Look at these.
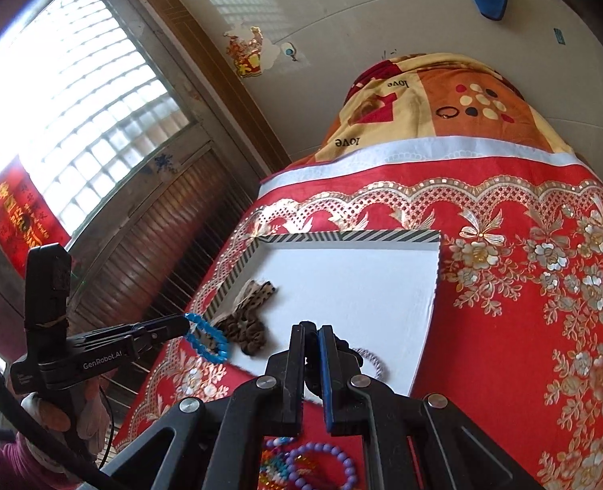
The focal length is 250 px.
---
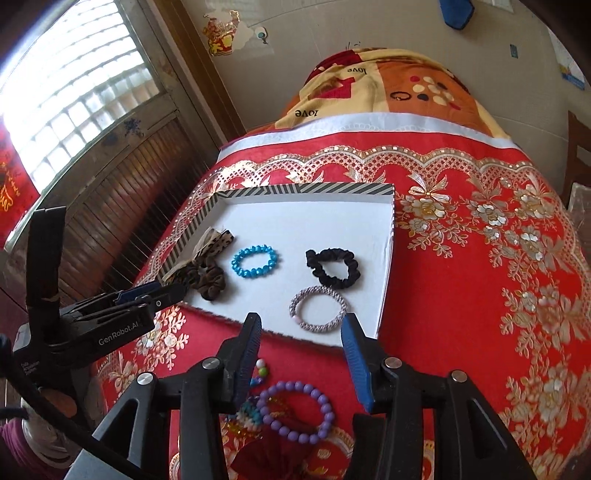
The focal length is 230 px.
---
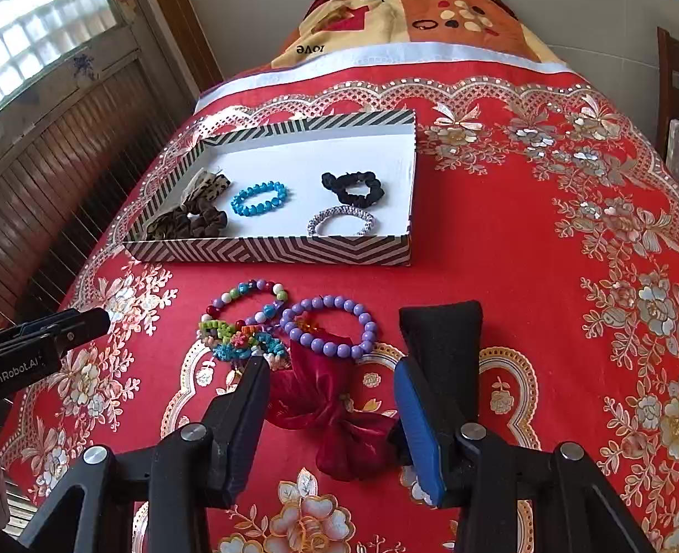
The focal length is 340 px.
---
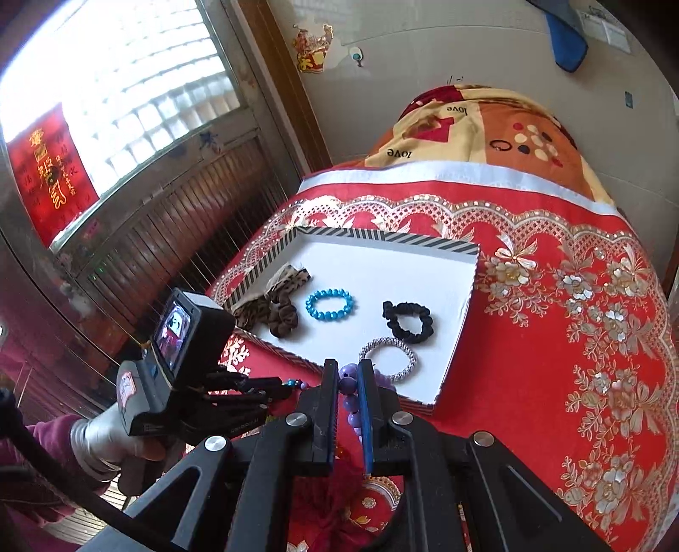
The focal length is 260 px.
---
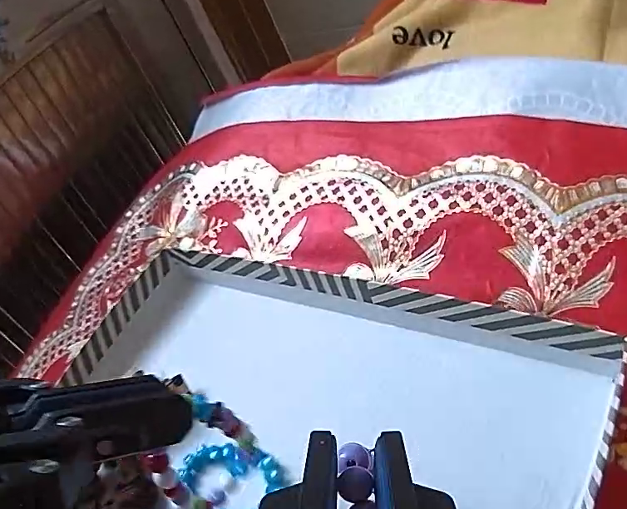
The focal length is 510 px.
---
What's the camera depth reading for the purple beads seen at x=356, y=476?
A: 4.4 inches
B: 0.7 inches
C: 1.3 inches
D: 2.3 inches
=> A
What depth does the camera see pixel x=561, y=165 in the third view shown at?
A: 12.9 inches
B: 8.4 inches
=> A
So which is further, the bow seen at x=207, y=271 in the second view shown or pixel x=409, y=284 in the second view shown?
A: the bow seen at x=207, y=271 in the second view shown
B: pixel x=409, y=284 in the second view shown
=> A
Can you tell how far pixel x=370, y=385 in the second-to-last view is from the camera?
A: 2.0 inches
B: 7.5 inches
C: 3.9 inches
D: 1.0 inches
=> C
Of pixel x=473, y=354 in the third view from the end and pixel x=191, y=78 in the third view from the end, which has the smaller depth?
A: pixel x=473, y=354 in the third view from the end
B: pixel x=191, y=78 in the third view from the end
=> A
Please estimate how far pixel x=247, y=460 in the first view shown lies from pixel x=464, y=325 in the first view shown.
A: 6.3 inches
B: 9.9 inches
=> B
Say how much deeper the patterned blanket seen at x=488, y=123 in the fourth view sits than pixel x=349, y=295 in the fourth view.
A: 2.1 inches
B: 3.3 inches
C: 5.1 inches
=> B
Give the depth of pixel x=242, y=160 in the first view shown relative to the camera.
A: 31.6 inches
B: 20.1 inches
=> A
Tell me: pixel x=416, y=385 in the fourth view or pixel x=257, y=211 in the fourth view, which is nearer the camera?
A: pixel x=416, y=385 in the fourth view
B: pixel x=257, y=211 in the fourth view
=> A
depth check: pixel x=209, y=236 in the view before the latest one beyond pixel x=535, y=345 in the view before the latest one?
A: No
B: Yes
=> B
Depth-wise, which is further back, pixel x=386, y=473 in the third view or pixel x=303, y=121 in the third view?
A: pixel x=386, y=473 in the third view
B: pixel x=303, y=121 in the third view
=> B
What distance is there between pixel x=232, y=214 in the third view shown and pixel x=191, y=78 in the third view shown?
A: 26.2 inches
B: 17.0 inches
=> A
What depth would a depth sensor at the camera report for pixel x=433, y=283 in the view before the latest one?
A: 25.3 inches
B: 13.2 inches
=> B
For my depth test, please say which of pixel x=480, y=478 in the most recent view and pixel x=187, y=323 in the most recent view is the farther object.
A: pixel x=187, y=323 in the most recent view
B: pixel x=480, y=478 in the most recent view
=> A
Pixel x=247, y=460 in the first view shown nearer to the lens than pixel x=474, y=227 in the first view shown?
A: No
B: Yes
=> B
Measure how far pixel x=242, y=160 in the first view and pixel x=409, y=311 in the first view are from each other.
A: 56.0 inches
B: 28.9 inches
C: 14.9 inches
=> B
